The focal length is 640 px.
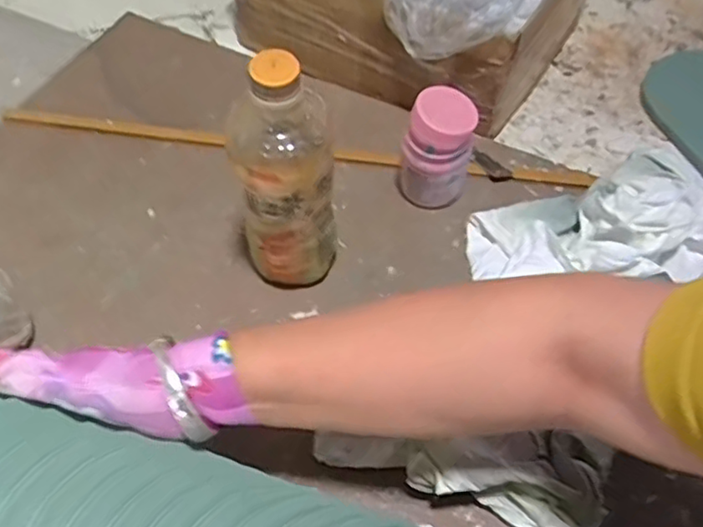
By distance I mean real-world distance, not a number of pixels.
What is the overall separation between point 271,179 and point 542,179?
0.958 ft

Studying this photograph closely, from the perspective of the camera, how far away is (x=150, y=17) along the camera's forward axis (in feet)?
2.563

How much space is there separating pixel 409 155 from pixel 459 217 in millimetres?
84

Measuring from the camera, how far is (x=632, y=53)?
724 millimetres

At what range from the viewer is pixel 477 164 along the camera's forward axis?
59.9 cm

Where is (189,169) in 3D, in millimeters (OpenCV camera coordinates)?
(-152, -88, 602)

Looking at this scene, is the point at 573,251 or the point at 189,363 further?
the point at 573,251

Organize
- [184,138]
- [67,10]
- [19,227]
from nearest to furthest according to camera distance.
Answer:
[19,227] → [184,138] → [67,10]

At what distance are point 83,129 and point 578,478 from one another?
0.538m

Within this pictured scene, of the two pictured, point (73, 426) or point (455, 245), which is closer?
point (73, 426)

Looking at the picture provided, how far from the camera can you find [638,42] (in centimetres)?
73.5

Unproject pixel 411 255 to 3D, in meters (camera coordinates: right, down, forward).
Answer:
(0.051, -0.007, 0.540)

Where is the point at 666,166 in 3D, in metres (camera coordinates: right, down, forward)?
(0.262, -0.080, 0.538)

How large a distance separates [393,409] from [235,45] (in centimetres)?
56.1

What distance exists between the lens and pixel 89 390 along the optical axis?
0.330m

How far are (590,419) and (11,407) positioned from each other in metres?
0.302

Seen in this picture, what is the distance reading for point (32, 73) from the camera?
2.245 ft

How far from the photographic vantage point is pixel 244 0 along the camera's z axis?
0.685 m

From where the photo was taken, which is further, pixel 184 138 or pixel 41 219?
pixel 184 138

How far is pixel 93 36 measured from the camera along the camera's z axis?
75.4cm

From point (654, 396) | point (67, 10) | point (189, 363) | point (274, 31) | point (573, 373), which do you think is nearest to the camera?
point (654, 396)

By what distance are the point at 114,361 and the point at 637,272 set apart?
0.396 metres

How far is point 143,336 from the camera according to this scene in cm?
50.1
